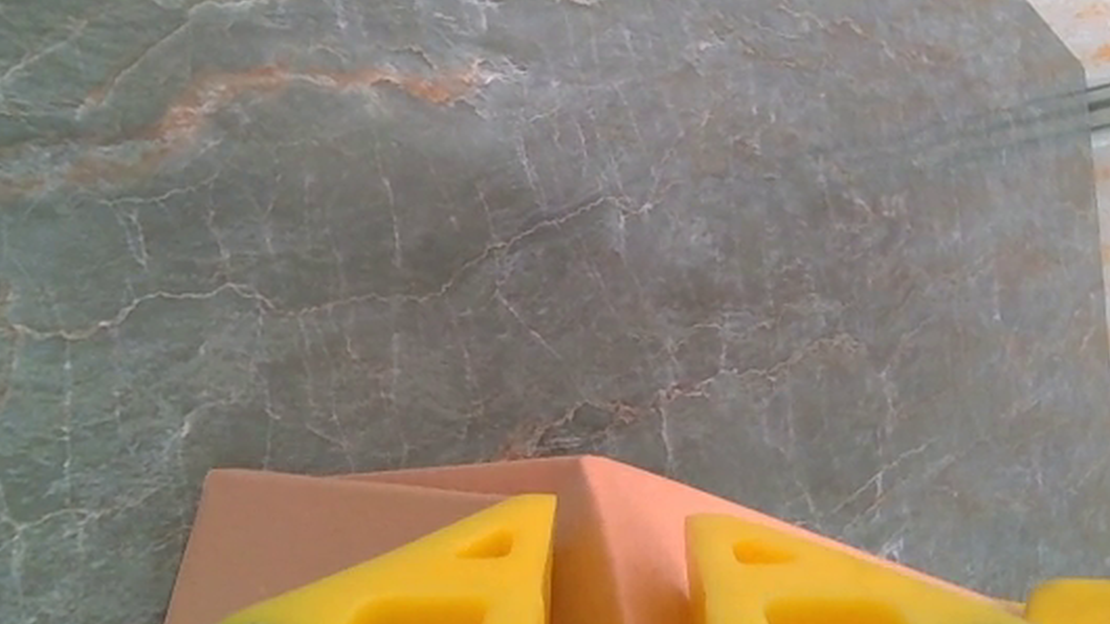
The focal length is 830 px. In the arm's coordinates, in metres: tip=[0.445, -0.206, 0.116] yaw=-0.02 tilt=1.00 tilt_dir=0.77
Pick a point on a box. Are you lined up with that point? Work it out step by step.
Box: pixel (290, 545)
Going straight down, the gripper lands at: (624, 547)
Offset right in the image ≈ -0.009 m
Offset up in the image ≈ -0.006 m
Image right, in the arm's axes = (cos(yaw), sin(yaw)) = (cos(-0.02), sin(-0.02)) = (1.000, -0.020)
Image up, in the arm's axes = (-sin(yaw), cos(yaw)) = (0.020, 1.000)
Move = offset right × image right + offset up × image up = -0.009 × (1.000, -0.020) + (-0.006) × (0.020, 1.000) = (-0.009, -0.006) m
Target = tip + move = (0.445, -0.206) + (-0.009, -0.006) = (0.436, -0.212) m
Distance to move = √((-0.009)² + (-0.006)²) = 0.011 m
Lined up (within 0.02 m)? 0.011 < 0.02, so yes
